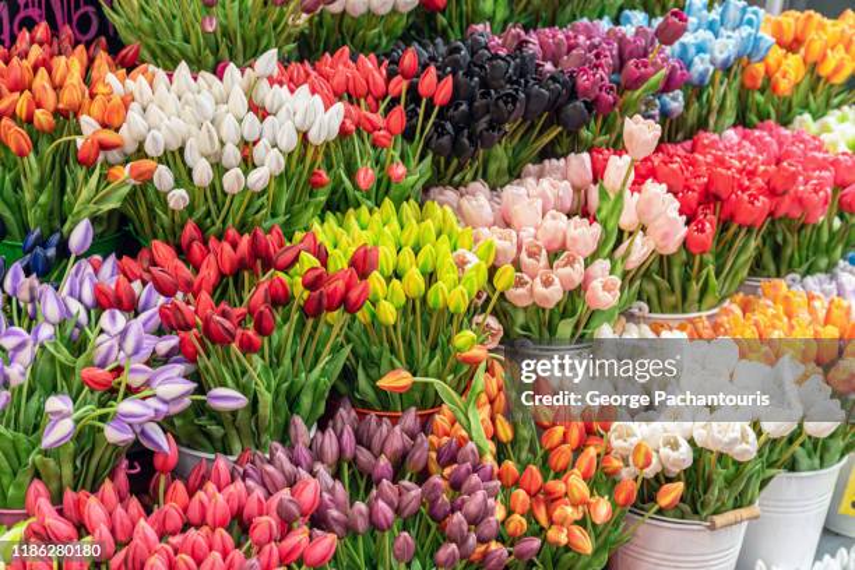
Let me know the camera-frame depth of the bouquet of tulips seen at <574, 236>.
Roughly 6.6 feet.
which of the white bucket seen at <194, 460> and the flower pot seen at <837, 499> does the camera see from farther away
The flower pot.
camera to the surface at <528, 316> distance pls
Roughly 6.8 feet.
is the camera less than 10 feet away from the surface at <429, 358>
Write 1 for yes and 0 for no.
1
